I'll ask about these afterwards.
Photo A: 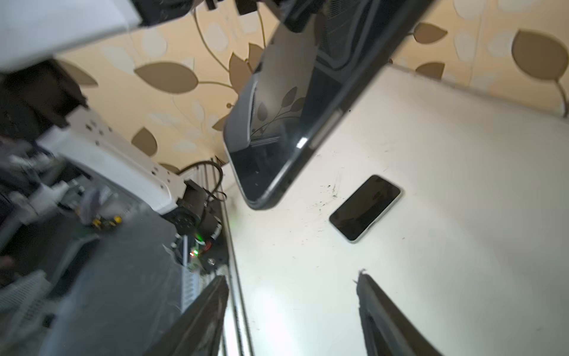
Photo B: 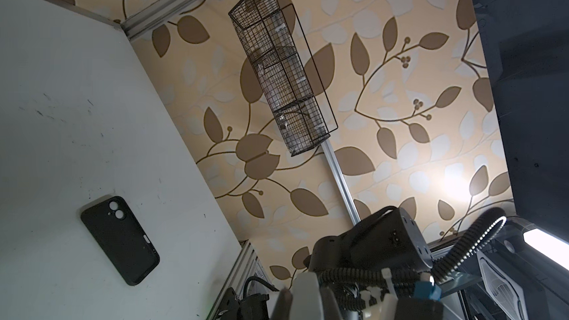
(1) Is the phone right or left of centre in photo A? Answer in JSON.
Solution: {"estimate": "right"}
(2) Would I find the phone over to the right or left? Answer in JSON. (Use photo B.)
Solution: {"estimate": "left"}
